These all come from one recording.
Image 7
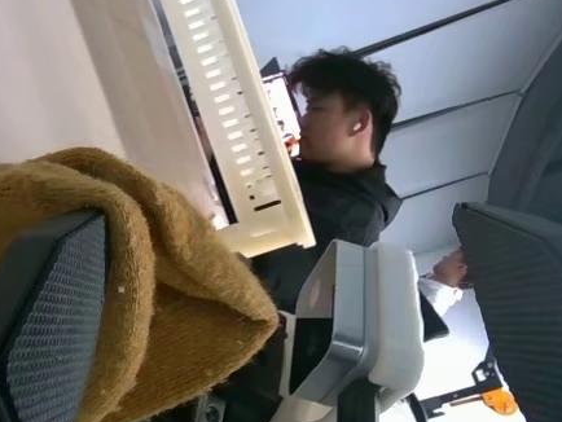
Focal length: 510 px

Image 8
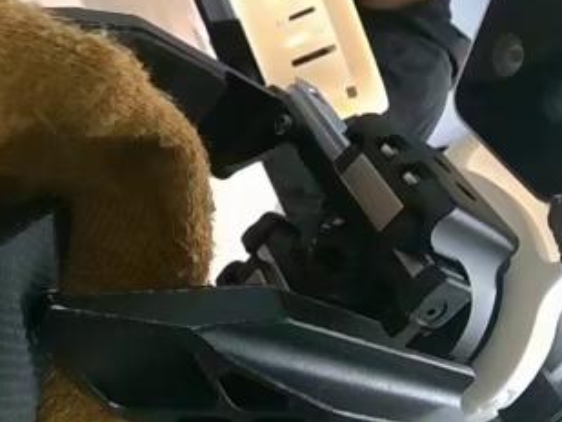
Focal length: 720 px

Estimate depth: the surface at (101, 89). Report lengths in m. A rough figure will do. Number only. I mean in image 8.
0.09
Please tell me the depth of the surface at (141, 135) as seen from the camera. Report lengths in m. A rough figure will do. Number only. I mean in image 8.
0.10
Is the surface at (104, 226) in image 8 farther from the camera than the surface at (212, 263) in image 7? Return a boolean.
False
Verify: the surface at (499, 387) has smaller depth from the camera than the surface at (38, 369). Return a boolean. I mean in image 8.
False
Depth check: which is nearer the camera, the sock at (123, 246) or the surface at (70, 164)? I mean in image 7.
sock at (123, 246)
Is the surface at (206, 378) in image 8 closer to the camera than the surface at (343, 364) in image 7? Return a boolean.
True
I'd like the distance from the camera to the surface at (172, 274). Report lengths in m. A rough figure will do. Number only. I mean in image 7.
0.13
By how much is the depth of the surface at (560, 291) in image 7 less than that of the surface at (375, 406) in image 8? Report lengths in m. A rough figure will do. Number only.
0.03
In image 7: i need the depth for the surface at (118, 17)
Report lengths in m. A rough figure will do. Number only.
0.46
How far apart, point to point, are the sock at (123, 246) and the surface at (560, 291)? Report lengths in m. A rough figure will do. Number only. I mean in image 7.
0.07
